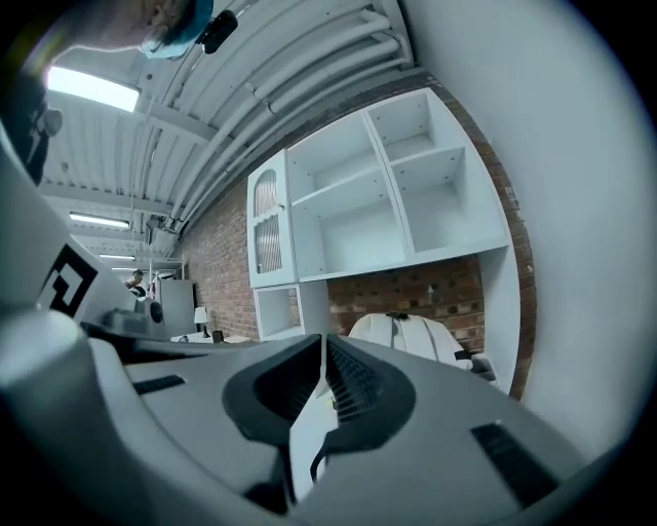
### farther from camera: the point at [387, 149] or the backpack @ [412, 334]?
point at [387, 149]

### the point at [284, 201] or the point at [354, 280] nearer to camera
point at [284, 201]

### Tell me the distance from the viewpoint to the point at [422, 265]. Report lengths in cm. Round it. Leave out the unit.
63

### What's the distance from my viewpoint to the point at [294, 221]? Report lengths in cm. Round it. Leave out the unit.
63

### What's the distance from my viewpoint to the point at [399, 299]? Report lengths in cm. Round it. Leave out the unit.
68

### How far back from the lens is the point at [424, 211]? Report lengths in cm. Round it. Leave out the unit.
59

